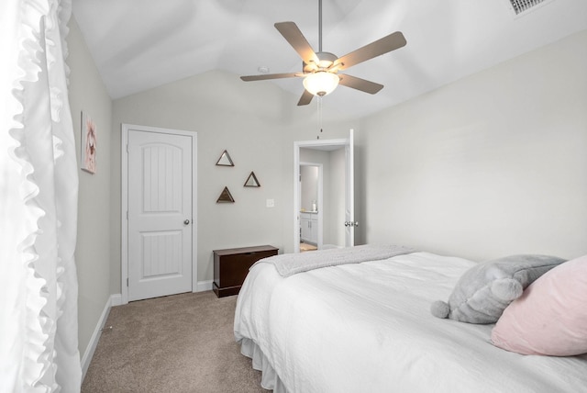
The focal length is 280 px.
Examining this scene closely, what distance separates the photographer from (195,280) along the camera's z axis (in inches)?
141

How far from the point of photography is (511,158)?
235 centimetres

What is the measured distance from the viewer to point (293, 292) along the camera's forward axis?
5.05ft

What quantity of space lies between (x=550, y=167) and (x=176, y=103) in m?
3.80

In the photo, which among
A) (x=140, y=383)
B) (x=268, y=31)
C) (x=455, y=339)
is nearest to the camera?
(x=455, y=339)

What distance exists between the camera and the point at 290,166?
4.15 meters

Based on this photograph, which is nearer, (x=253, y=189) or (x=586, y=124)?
(x=586, y=124)

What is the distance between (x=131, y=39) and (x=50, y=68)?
1412 millimetres

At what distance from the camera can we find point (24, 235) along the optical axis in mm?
867

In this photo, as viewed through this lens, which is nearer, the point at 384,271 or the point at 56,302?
the point at 56,302

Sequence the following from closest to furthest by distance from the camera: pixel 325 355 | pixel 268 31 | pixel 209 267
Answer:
pixel 325 355 → pixel 268 31 → pixel 209 267

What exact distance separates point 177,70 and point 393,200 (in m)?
3.00

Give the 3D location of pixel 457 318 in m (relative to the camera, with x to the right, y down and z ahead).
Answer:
(0.67, 0.50, 1.14)

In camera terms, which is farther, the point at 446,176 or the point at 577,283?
the point at 446,176

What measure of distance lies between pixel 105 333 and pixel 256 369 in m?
1.54

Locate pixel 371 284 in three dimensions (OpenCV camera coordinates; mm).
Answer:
(456, 515, 1643)

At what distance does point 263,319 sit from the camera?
1.71 m

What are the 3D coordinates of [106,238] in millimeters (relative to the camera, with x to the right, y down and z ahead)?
(-1934, 432, 2893)

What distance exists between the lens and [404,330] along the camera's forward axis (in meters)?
1.05

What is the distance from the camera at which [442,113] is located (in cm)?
293

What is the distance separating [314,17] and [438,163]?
190cm

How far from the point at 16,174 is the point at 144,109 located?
279cm

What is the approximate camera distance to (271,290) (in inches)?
67.8
